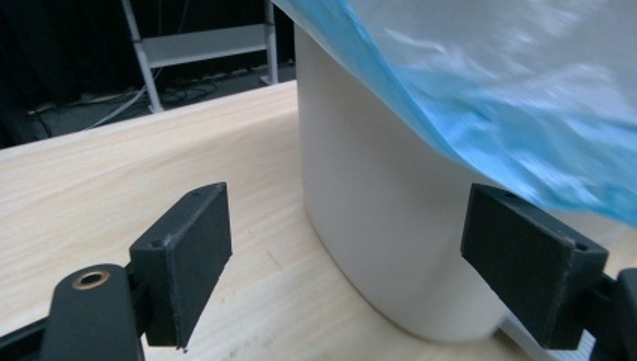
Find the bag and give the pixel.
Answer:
[510, 97]

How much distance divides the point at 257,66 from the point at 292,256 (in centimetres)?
245.2

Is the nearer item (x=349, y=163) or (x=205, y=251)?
(x=205, y=251)

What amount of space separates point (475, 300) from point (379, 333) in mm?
61

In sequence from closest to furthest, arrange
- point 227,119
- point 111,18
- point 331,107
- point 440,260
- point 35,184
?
point 440,260 < point 331,107 < point 35,184 < point 227,119 < point 111,18

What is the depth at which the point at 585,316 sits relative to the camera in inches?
2.55

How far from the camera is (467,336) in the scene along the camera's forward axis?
0.172 meters

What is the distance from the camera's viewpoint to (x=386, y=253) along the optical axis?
0.544 ft

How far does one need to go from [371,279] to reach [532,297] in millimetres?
119

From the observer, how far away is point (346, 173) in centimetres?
17.2

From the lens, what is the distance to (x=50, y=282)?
205 mm

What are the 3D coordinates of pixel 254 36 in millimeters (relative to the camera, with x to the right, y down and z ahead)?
(-393, -882, 1993)

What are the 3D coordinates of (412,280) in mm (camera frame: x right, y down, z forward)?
(46, 49, 159)

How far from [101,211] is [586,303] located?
0.974 ft

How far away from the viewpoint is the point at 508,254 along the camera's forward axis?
79 mm

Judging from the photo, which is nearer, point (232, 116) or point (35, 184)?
point (35, 184)

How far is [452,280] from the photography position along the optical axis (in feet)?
0.447

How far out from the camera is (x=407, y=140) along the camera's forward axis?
0.111 meters
